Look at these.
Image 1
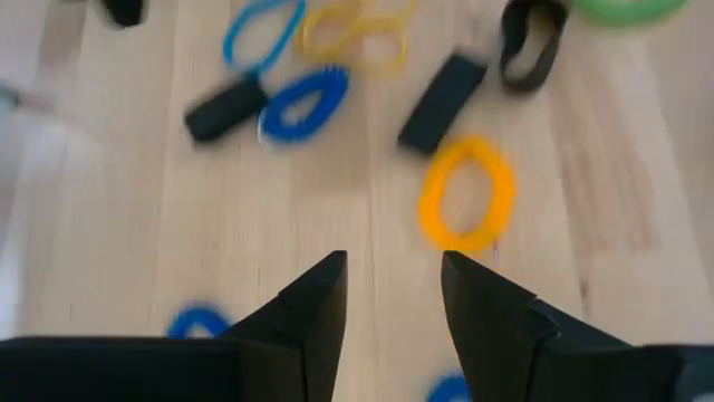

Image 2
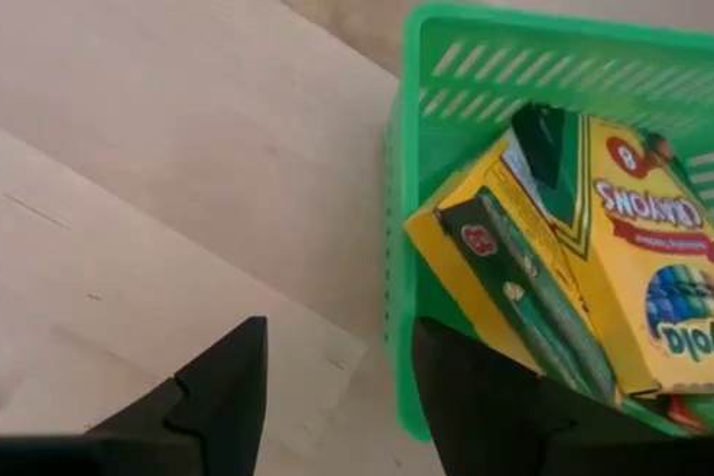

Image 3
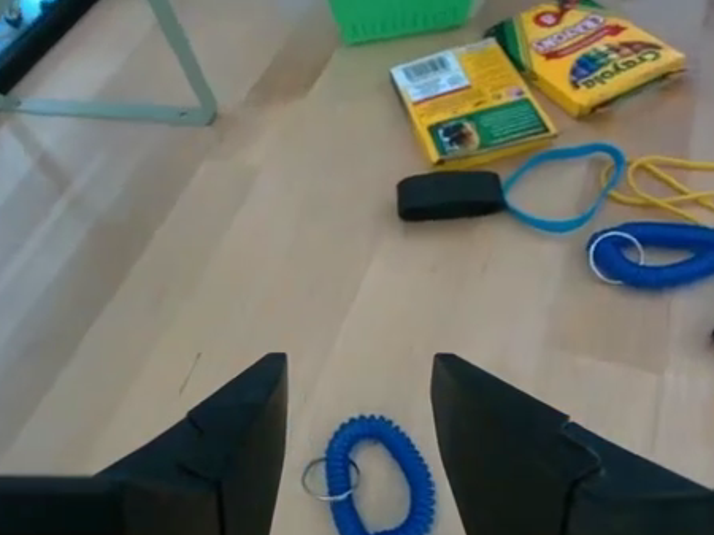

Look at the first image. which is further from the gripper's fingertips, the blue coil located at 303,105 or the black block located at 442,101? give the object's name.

blue coil

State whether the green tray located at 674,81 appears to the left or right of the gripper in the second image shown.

right

